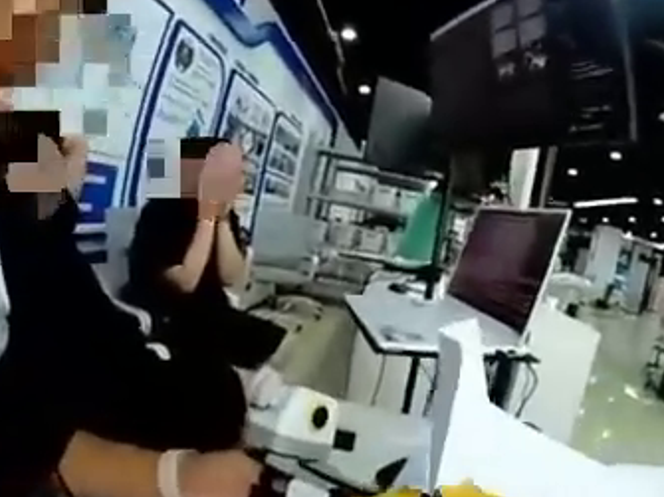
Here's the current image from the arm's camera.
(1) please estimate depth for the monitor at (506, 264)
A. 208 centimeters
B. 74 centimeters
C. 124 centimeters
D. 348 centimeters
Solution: B
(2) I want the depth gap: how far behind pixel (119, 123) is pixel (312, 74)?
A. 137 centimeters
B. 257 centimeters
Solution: B
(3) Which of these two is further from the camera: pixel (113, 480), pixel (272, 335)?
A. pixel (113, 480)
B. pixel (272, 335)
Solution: B
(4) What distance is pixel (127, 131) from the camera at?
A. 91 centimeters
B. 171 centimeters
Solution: B
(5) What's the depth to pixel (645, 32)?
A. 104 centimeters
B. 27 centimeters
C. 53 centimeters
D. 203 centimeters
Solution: D
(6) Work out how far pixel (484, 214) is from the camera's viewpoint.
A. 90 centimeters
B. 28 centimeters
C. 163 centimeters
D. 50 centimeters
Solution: A
